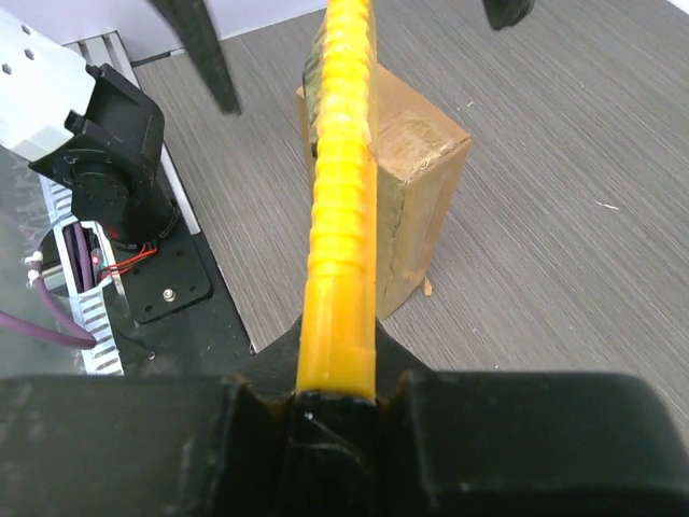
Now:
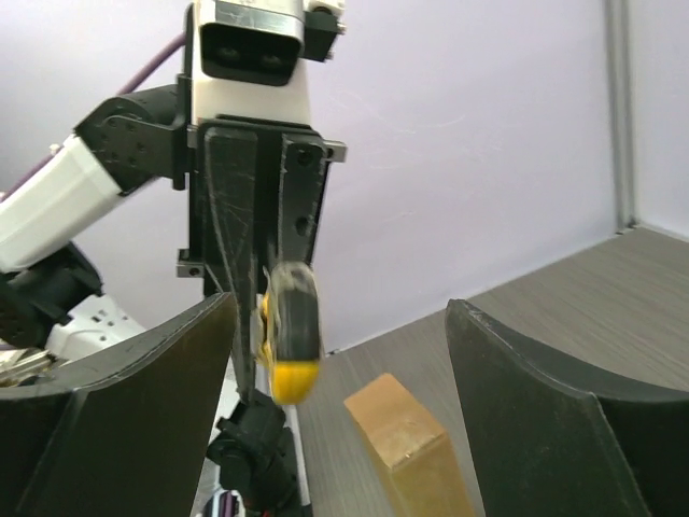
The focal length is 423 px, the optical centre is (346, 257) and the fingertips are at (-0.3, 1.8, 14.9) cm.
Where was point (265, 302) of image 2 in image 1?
out of view
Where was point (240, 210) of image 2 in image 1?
out of view
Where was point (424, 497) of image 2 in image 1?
[419, 216]
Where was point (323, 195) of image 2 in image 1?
out of view
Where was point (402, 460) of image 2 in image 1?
[417, 170]
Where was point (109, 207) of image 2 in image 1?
out of view
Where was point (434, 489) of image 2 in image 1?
[429, 207]
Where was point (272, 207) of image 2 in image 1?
out of view
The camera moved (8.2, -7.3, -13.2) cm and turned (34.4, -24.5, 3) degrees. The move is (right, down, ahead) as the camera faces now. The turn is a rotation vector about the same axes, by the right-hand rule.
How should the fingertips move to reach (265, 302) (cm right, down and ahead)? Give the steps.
Same point in image 1: out of view, so can't triangulate
Estimated depth ≈ 19.0 cm
Right of the camera = (x − centre x) × depth ÷ focal length = (265 − 346) × 19.0 ÷ 423 = -3.6 cm
Down from the camera = (y − centre y) × depth ÷ focal length = (302 − 257) × 19.0 ÷ 423 = 2.0 cm
Offset = (right, down, depth) − fingertips = (-3.6, 2.0, 19.0) − (-0.3, 1.8, 14.9) = (-3.3, 0.2, 4.1) cm
If I closed now, would that point be between the fingertips? no
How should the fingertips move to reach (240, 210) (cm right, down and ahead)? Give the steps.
Same point in image 1: out of view, so can't triangulate
Estimated depth ≈ 19.7 cm
Right of the camera = (x − centre x) × depth ÷ focal length = (240 − 346) × 19.7 ÷ 423 = -4.9 cm
Down from the camera = (y − centre y) × depth ÷ focal length = (210 − 257) × 19.7 ÷ 423 = -2.2 cm
Offset = (right, down, depth) − fingertips = (-4.9, -2.2, 19.7) − (-0.3, 1.8, 14.9) = (-4.6, -4.0, 4.8) cm
If I closed now, would that point be between the fingertips? no
